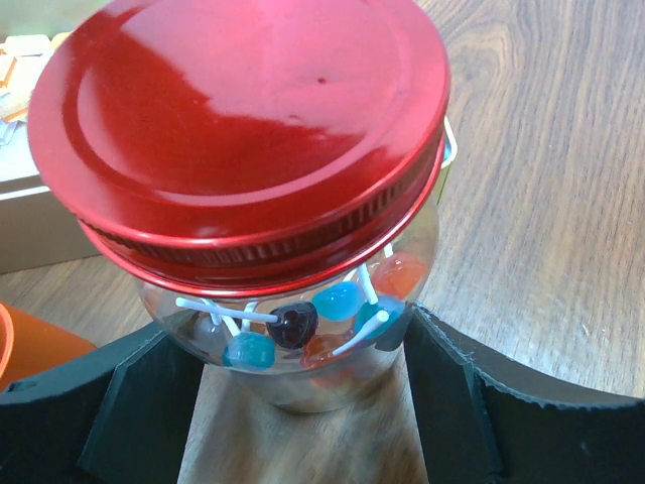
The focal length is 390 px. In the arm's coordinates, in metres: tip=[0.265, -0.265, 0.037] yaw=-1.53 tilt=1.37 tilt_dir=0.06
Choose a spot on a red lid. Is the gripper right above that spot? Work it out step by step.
Red lid: at (240, 146)
Where the gripper would land: (307, 310)
Error right in the picture ≈ 0.005 m (measured parallel to the ground, though from here the point appears left of the landing spot)
Error up in the picture ≈ -0.015 m (measured parallel to the ground, though from here the point appears above the landing spot)
Picture right, in the arm's axes = (cos(yaw), sin(yaw)) = (cos(-1.53), sin(-1.53)) = (0.041, -0.999)
Picture up, in the arm's axes = (-sin(yaw), cos(yaw)) = (0.999, 0.041)
Move = error right × picture right + error up × picture up = 0.005 × (0.041, -0.999) + (-0.015) × (0.999, 0.041) = (-0.015, -0.006) m
Target = tip + move = (0.265, -0.265) + (-0.015, -0.006) = (0.250, -0.271) m
Distance to move = √((-0.015)² + (-0.006)²) = 0.016 m
Lined up (within 0.02 m)? 0.016 < 0.02, so yes
